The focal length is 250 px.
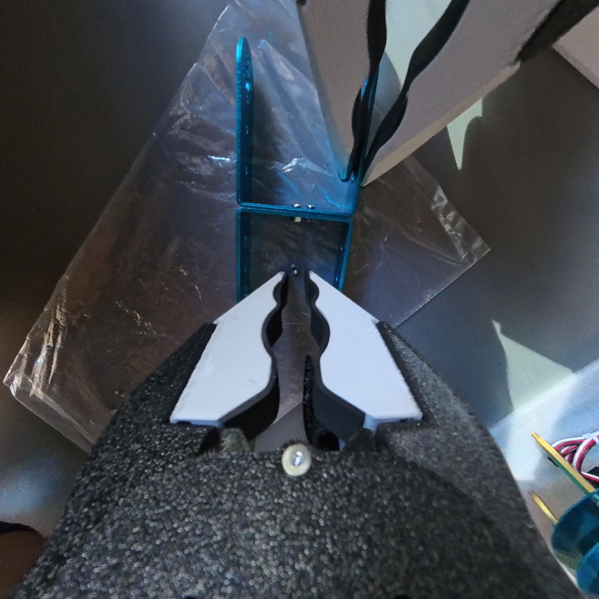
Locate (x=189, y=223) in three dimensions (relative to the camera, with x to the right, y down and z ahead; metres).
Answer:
(-0.064, -0.044, 0.146)

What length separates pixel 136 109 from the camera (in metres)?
0.126

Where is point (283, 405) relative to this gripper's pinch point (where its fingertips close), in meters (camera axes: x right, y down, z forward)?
(-0.012, 0.097, 0.043)

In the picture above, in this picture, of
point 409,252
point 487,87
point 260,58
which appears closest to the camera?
point 487,87

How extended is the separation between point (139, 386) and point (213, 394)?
0.022 metres

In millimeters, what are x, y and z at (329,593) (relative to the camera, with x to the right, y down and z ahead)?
(4, 43, 37)

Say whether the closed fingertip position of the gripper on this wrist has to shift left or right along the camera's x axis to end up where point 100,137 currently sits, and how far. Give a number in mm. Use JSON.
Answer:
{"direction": "left", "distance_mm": 103}

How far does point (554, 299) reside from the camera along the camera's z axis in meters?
0.156

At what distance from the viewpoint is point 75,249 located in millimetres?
153

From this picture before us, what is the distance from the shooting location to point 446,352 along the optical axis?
17.3cm

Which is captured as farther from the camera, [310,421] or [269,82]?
[310,421]

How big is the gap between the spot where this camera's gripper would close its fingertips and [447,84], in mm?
102

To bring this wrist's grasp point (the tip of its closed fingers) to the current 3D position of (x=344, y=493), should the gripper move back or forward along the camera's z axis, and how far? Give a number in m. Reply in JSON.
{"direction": "back", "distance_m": 0.106}

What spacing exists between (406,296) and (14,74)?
0.236m

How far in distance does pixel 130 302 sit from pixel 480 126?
0.223 meters

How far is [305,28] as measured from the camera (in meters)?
0.072

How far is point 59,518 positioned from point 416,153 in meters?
0.444

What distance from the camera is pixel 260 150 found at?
0.132 meters

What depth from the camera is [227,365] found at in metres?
0.078

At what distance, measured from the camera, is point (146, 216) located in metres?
0.145

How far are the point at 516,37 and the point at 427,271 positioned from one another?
10.6 centimetres

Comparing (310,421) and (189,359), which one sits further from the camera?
(310,421)

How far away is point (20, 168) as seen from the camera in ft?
0.450

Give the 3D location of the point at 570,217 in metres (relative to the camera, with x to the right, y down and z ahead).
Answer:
(0.150, -0.045, 0.139)

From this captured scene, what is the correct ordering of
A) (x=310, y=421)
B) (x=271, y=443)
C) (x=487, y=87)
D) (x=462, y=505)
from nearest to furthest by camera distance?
(x=462, y=505), (x=487, y=87), (x=310, y=421), (x=271, y=443)

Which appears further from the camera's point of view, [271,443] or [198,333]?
[271,443]

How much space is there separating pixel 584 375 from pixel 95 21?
0.346m
